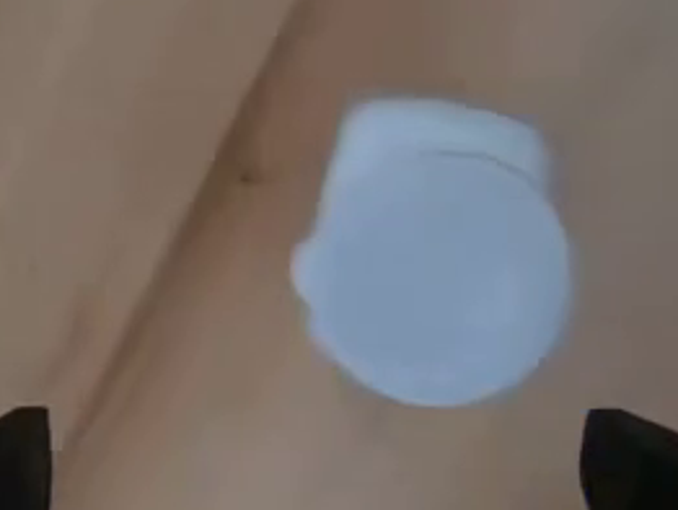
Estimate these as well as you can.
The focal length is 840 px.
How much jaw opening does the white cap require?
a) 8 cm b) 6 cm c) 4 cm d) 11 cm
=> c
